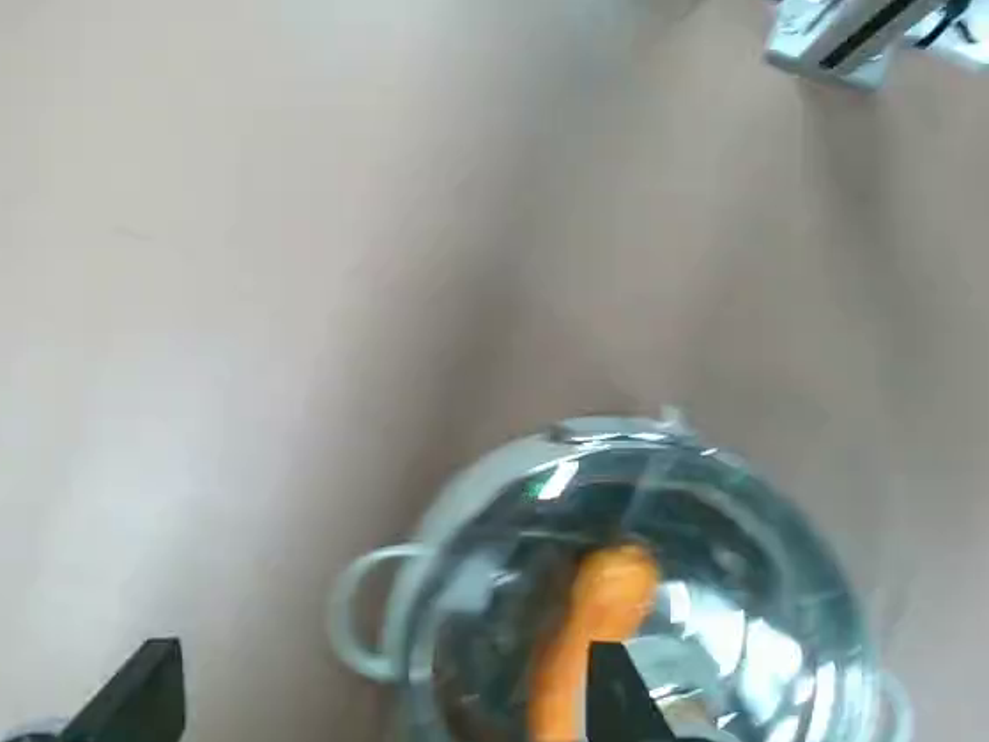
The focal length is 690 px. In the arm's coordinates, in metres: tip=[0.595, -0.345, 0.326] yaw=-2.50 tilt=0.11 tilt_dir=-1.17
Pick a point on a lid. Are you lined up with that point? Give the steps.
Lid: pixel (644, 541)
Where the gripper would land: (409, 493)
Gap right in the picture ≈ 0.137 m
Gap up in the picture ≈ -0.020 m
Picture right, in the arm's axes = (cos(yaw), sin(yaw)) = (cos(-2.50), sin(-2.50)) = (-0.801, -0.598)
Picture up, in the arm's axes = (-sin(yaw), cos(yaw)) = (0.598, -0.801)
Move = gap right × picture right + gap up × picture up = 0.137 × (-0.801, -0.598) + (-0.020) × (0.598, -0.801) = (-0.122, -0.066) m
New position = tip + move = (0.595, -0.345) + (-0.122, -0.066) = (0.473, -0.411) m
Distance to move = √((-0.122)² + (-0.066)²) = 0.139 m
Lined up (within 0.02 m)? 0.139 ≥ 0.02, so no
